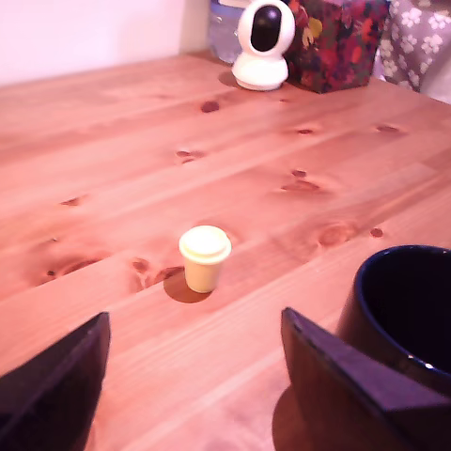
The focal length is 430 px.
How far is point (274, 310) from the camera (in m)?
0.306
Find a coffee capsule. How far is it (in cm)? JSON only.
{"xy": [205, 257], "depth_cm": 29.2}
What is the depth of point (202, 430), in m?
0.238
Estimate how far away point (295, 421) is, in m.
0.243
